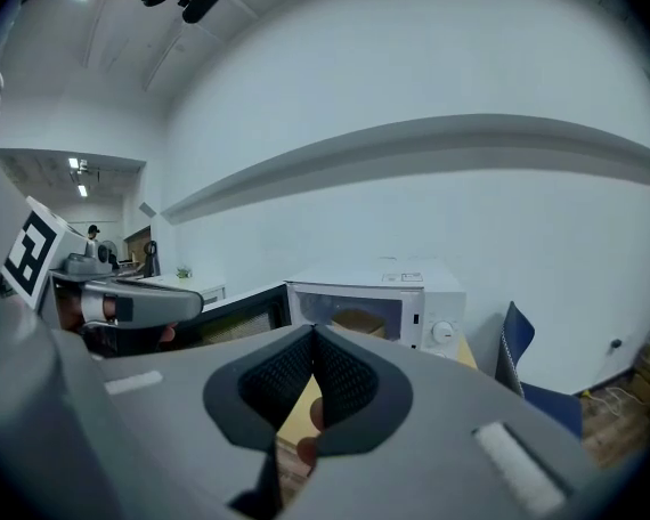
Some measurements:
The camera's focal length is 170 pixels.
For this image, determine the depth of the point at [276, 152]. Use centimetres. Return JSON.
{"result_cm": 70.8}
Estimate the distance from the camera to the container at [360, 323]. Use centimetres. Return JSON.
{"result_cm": 51.3}
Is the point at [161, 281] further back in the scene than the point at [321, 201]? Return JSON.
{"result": true}
